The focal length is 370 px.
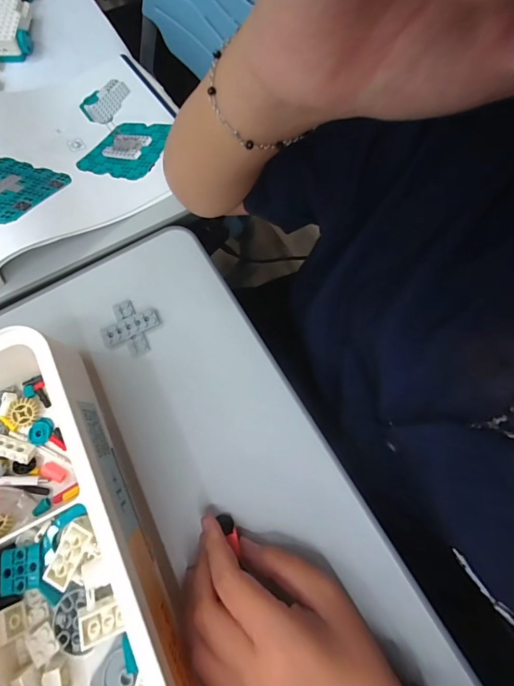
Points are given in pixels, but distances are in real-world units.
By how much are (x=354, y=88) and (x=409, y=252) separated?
0.422ft

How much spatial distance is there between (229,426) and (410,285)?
0.169 meters

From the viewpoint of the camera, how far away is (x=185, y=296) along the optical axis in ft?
1.025

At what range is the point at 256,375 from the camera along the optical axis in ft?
1.042

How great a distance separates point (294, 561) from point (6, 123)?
17.44 inches

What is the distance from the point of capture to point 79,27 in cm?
35.3

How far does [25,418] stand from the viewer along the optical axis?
260 millimetres

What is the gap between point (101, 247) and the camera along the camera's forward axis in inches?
12.15

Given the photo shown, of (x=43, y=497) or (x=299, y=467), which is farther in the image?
(x=299, y=467)

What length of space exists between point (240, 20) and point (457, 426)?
56.7cm

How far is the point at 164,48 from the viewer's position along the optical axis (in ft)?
1.834

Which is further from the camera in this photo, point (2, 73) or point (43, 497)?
point (2, 73)

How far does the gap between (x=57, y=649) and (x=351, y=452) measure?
0.260m

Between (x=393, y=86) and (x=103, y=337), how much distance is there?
0.862ft

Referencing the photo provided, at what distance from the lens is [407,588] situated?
307 millimetres

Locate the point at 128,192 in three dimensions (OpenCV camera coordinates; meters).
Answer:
(-0.126, -0.150, 0.321)

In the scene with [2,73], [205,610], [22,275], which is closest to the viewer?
[205,610]

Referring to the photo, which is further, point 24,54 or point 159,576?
point 24,54

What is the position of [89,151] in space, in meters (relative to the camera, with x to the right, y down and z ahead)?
(-0.174, -0.200, 0.324)

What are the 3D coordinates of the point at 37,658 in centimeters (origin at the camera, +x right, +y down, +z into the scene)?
(-13.3, 17.8, 24.3)

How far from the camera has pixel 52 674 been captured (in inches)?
9.47

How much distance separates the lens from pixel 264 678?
0.744 ft

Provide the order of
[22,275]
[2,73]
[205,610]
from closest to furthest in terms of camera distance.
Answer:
[205,610], [22,275], [2,73]
